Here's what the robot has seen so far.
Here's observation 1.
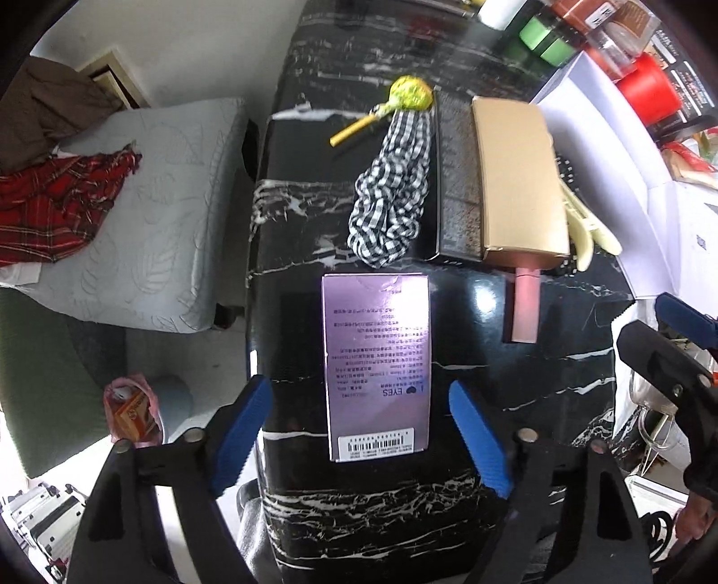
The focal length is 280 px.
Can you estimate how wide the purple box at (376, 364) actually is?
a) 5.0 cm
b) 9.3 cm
a)
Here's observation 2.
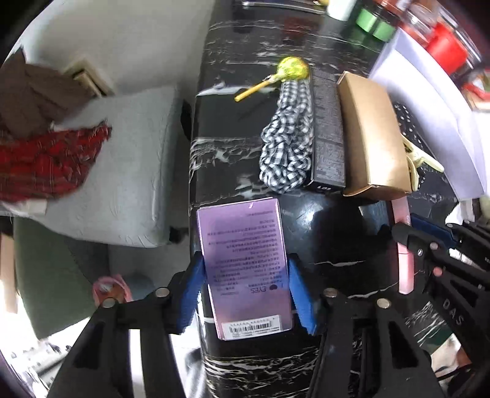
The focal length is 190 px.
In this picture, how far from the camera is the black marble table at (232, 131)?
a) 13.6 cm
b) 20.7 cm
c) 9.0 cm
a)
